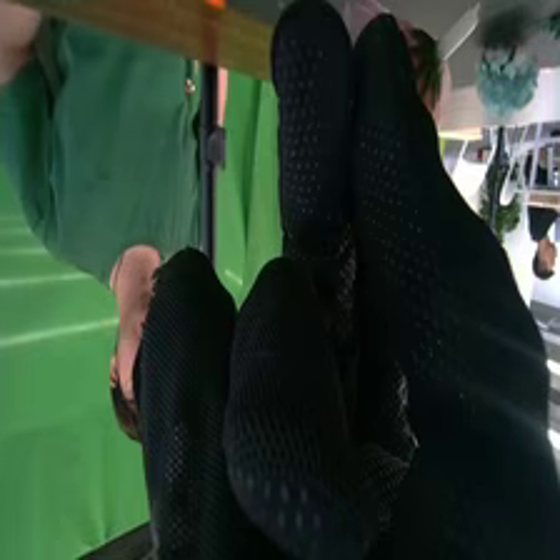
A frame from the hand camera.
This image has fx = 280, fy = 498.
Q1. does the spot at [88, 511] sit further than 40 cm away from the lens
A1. yes

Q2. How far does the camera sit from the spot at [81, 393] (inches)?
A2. 32.6 in

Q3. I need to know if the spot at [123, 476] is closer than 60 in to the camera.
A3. yes

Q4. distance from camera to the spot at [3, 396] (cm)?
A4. 72.5 cm

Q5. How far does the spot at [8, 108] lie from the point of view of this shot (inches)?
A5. 20.2 in

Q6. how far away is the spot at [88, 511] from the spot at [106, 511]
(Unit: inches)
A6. 2.0 in

